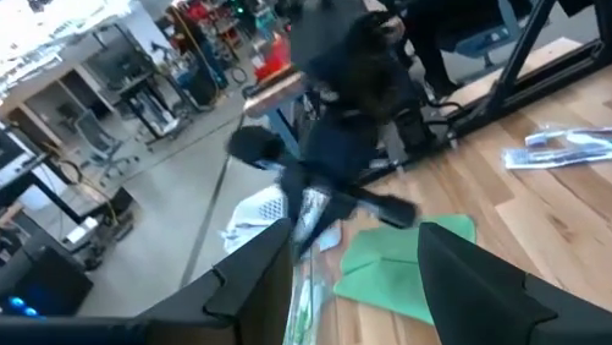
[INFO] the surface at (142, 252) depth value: 10.7ft.
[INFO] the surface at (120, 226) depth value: 12.7ft.
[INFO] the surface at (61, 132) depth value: 16.2ft.
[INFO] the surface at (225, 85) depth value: 18.4ft.
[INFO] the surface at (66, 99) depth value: 16.2ft.
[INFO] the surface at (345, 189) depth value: 1.2ft.
